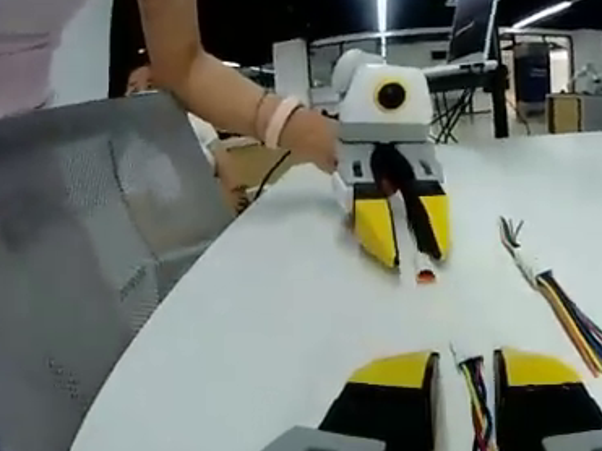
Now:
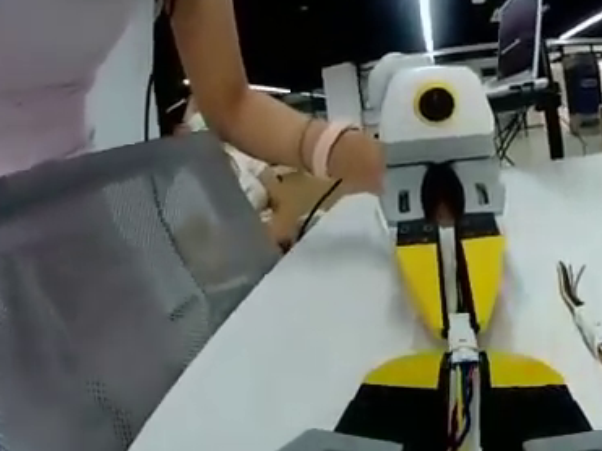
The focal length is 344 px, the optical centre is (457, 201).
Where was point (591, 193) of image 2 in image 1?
[533, 167]
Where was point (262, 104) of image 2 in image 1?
[220, 73]
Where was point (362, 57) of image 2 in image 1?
[314, 35]
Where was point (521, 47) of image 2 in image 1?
[474, 30]
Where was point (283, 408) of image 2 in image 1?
[246, 341]
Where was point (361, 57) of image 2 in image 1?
[312, 34]
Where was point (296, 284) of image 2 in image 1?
[252, 238]
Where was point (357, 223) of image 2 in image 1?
[308, 187]
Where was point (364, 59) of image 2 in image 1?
[315, 36]
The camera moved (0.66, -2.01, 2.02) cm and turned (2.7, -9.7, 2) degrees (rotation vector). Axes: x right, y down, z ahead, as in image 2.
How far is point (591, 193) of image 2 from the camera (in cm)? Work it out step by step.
Match in image 1: (533, 167)
Lens distortion: too large to triangulate
Depth by eye ≈ 39.4 cm
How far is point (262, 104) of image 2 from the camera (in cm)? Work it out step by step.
Match in image 1: (220, 73)
Lens distortion: too large to triangulate
Depth by eye ≈ 33.2 cm
